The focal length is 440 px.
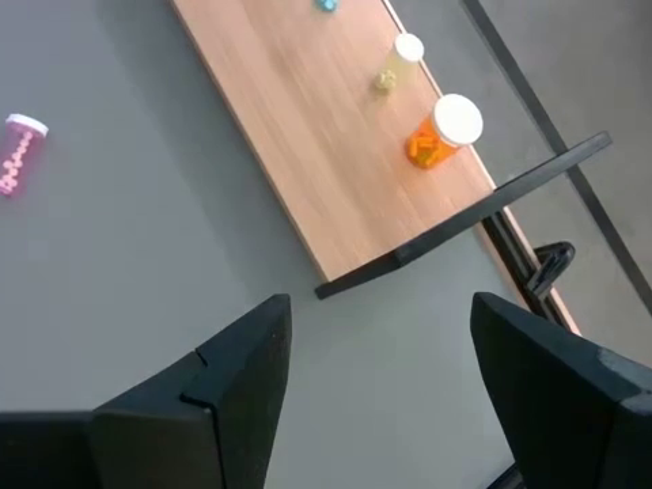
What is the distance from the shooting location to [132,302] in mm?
370

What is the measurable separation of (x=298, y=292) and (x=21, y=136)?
0.854 ft

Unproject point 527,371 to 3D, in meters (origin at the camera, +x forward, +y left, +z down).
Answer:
(0.079, -0.037, 0.023)

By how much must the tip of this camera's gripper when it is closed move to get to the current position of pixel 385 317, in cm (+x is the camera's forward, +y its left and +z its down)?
(30.8, -4.0, 5.0)

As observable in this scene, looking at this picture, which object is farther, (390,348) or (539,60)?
(539,60)

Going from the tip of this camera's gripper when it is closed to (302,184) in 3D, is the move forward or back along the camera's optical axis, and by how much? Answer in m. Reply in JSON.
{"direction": "forward", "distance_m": 0.273}

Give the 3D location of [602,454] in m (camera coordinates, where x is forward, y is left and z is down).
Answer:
(0.060, -0.039, 0.029)

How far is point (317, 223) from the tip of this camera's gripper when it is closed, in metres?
0.272

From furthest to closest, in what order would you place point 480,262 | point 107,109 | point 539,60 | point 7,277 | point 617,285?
point 539,60, point 617,285, point 480,262, point 107,109, point 7,277

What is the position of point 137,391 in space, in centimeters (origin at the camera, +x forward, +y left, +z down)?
(6.5, 2.7, 2.1)

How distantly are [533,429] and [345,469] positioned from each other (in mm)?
341

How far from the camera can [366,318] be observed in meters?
0.412

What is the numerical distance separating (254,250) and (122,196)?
0.120 m

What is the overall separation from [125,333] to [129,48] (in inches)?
10.21

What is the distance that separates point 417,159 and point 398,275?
0.111 m

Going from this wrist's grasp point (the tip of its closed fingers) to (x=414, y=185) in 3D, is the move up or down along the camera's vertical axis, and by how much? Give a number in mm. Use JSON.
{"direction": "up", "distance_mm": 73}

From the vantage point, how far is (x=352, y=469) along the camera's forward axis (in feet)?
1.246

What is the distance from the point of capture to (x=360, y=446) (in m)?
0.386

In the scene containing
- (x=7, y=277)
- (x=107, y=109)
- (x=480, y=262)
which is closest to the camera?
(x=7, y=277)

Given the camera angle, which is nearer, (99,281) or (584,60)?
(99,281)

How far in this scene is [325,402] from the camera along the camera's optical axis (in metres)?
0.388

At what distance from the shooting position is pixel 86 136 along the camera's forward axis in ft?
1.279

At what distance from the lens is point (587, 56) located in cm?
172.8

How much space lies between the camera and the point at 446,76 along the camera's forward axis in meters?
1.528

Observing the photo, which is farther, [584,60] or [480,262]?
[584,60]

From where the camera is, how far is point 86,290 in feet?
1.192

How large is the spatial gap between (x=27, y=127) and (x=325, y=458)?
363 mm
